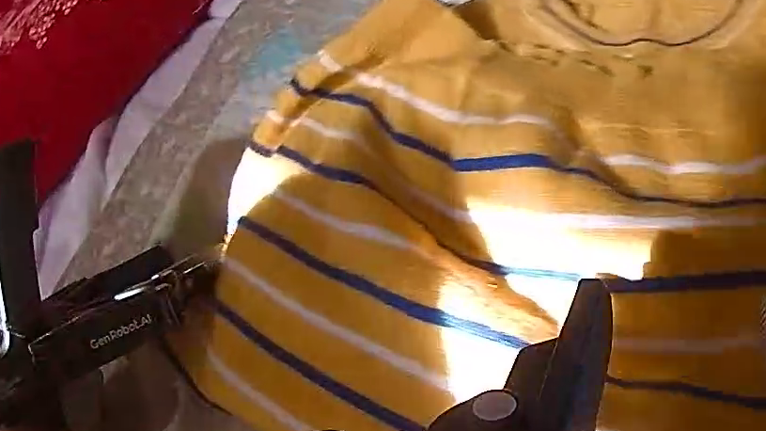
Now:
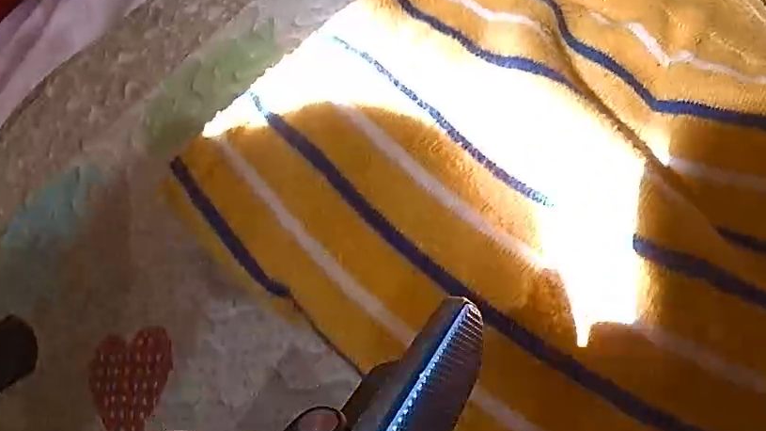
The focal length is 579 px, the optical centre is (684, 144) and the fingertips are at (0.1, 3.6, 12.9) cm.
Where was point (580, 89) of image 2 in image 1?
[377, 179]
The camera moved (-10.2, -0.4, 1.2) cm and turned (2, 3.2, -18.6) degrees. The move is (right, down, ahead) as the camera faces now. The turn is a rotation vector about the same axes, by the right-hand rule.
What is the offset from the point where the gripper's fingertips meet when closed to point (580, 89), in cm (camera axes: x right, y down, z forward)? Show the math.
Match in image 1: (377, 179)
Lens distortion: too large to triangulate
Estimated depth: about 19.8 cm
Right of the camera = (x - centre x) * depth / focal length = (580 - 684) * 19.8 / 579 = -3.6 cm
Down from the camera = (y - centre y) * depth / focal length = (89 - 144) * 19.8 / 579 = -1.9 cm
From the fingertips = (right, down, depth) - fingertips = (-3.6, -1.9, 19.8) - (0.1, 3.6, 12.9) = (-3.7, -5.5, 6.9) cm
Between the fingers? no
